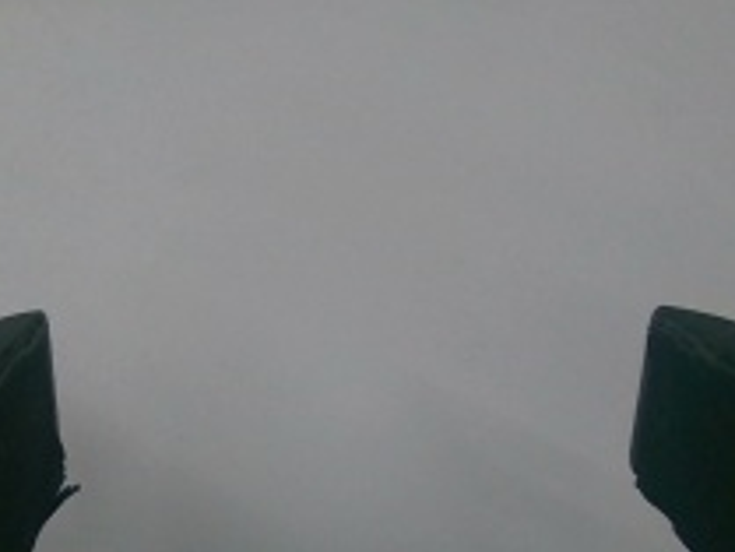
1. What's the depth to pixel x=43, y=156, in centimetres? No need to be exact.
17 centimetres.
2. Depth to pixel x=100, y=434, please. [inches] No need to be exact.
5 inches.
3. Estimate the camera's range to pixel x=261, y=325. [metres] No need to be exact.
0.16 metres.
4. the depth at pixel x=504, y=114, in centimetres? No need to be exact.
24 centimetres.
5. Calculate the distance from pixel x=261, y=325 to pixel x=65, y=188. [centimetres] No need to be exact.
6 centimetres.
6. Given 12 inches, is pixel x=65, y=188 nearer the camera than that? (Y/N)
Y.
